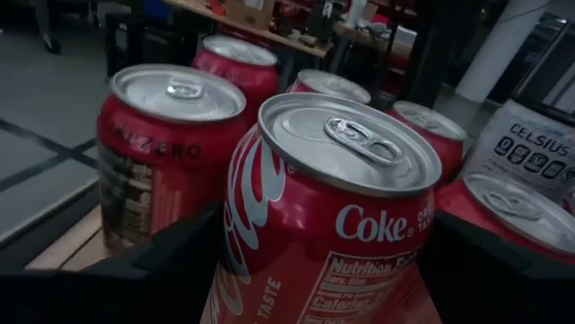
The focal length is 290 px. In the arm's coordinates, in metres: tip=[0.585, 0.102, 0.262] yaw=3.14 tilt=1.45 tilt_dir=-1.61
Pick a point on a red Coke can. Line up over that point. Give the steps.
Red Coke can: pixel (436, 127)
Spot straight below the gripper: (316, 215)
Offset right in the picture ~ 0.088 m
Offset up in the picture ~ 0.102 m
Picture right, in the arm's axes = (cos(yaw), sin(yaw)) = (cos(3.14), sin(3.14)) = (-1.000, 0.002)
Picture up, in the arm's axes = (-sin(yaw), cos(yaw)) = (-0.002, -1.000)
Move = offset right * picture right + offset up * picture up = 0.088 * (-1.000, 0.002) + 0.102 * (-0.002, -1.000) = (-0.088, -0.102) m
New position = tip + move = (0.585, 0.102) + (-0.088, -0.102) = (0.497, 0.000) m
Length of the move = sqrt((-0.088)**2 + (-0.102)**2) = 0.135 m
Already lined up (within 0.02 m)? 0.135 >= 0.02, so no
